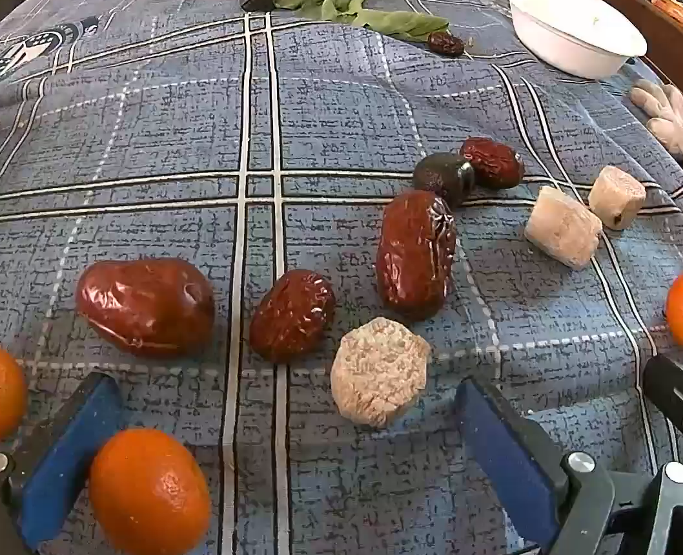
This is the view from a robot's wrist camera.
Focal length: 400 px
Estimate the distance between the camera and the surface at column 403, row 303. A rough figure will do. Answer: Looks like 5 inches.
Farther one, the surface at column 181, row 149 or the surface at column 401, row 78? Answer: The more distant is the surface at column 401, row 78.
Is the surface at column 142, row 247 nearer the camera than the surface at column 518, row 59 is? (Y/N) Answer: Y
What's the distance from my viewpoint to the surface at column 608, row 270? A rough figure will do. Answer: The camera is 6 inches from the surface at column 608, row 270.
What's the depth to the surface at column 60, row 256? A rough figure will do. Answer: It's about 5 inches away.
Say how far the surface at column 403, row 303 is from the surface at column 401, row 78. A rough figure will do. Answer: About 6 inches, straight-line.
